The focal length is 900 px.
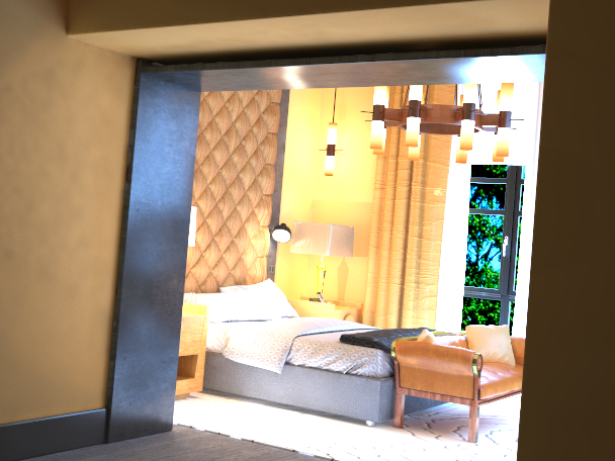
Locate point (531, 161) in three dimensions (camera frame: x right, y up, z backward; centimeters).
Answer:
(199, 62, -814)

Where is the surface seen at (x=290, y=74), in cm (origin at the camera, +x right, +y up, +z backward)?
(-9, 83, -477)

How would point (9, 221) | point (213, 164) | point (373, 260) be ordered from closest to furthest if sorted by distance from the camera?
point (9, 221) < point (213, 164) < point (373, 260)

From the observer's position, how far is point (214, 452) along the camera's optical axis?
5.07 metres

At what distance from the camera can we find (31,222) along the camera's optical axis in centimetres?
447

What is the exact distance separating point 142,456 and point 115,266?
1.06 m

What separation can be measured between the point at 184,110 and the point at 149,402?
5.81 ft

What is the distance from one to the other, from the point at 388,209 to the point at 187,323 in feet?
9.43

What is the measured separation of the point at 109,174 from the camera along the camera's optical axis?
16.2ft

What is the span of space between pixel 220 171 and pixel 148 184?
263 centimetres

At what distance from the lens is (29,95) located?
4404 millimetres

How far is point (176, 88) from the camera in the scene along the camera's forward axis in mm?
5344

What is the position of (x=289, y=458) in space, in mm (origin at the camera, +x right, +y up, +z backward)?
(-103, -1289, -5105)

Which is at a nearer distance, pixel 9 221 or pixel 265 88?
pixel 9 221

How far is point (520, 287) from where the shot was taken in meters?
8.14

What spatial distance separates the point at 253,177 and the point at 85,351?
3.59m

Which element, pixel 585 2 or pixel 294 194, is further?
pixel 294 194

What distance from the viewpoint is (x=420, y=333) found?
707 cm

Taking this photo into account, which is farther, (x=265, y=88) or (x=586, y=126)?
(x=265, y=88)

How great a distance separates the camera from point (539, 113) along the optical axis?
8.14m

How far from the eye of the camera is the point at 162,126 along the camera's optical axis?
17.2 feet

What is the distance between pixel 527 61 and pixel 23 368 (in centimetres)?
286

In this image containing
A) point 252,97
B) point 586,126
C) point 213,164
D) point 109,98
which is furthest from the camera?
point 252,97
